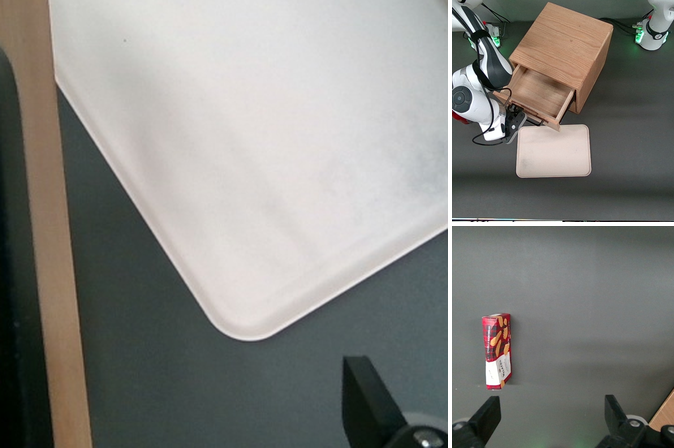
(1) how much further forward from the fingertips to the tray located at (294, 102)
Use cm. A rough figure will do. Just the number.
Solution: 22
(2) In the image from the wrist camera, what shift lines the gripper up on the tray located at (294, 102) in cm? A rough figure will do. Just the number. Count left and down as positive.
Solution: -6, -9
